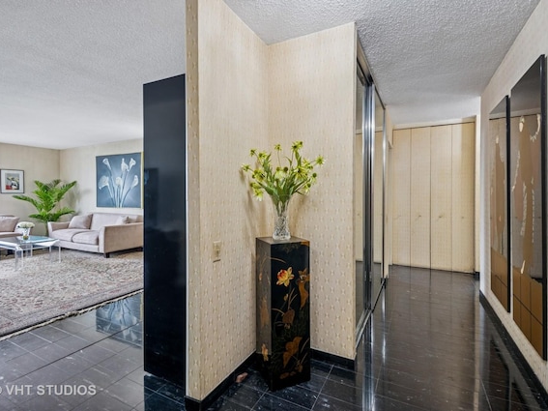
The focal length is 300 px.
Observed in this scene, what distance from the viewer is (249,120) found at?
90.4 inches

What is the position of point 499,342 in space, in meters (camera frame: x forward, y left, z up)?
(2.72, -1.98, -1.21)

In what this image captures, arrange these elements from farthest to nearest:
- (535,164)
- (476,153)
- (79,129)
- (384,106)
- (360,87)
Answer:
(79,129) > (476,153) > (384,106) > (360,87) > (535,164)

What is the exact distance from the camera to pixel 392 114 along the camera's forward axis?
488 centimetres

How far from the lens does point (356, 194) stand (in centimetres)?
248

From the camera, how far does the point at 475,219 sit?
5.13 metres

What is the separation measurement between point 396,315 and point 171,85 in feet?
10.3

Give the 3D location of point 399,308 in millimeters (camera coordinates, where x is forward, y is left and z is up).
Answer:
(3542, -1453, -1188)

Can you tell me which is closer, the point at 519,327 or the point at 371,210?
the point at 519,327

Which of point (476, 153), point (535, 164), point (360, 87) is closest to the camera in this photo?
point (535, 164)

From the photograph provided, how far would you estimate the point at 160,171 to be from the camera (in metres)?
2.11

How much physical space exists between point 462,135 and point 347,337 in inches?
177

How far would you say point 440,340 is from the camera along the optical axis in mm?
2742

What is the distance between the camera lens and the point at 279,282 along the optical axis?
6.78 ft

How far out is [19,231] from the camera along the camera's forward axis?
6.70m

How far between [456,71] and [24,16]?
12.9 ft

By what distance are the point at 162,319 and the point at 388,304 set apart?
2694 millimetres

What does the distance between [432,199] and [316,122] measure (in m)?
3.96

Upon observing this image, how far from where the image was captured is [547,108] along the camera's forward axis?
78.7 inches

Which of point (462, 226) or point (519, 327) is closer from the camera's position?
point (519, 327)

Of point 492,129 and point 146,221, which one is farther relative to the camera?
point 492,129

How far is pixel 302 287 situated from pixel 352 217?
64cm

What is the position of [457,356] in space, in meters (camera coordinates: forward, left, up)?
(2.47, -1.48, -1.22)
